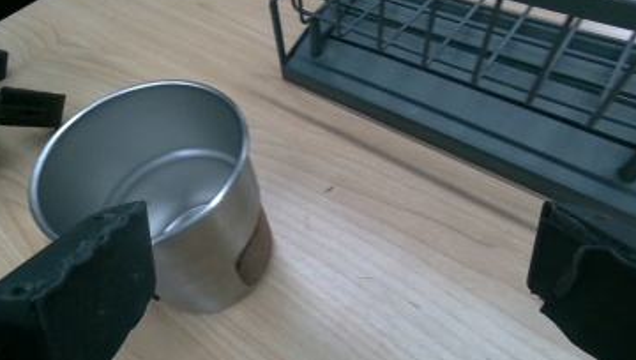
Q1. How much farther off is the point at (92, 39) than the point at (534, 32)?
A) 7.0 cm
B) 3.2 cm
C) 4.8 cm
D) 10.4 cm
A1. D

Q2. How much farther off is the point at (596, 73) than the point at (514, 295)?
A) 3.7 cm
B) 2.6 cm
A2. A

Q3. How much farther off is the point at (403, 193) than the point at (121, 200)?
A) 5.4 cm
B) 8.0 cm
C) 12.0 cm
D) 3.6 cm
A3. D

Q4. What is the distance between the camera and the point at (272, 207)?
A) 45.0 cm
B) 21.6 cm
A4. B

